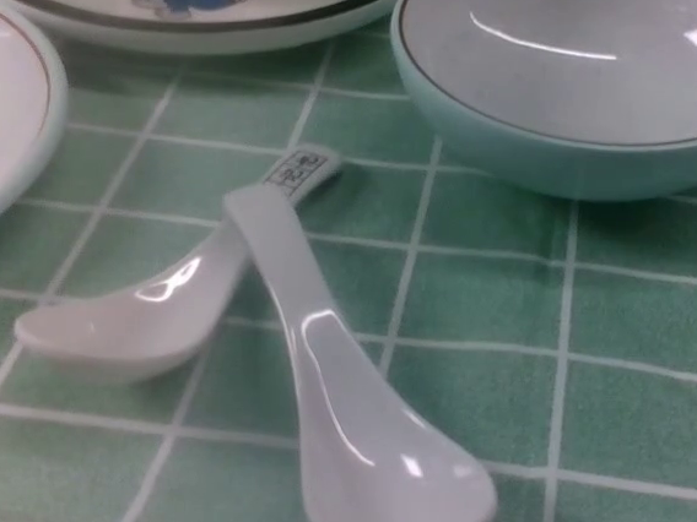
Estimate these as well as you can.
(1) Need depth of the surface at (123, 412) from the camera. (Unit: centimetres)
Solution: 29.2 cm
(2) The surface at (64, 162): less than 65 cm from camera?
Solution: Yes
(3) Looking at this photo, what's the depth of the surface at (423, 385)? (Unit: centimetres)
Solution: 29.5 cm
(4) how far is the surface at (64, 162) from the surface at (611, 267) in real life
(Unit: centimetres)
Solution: 17.5 cm
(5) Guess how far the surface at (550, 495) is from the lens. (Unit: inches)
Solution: 10.5 in
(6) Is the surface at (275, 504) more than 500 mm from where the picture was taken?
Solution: No
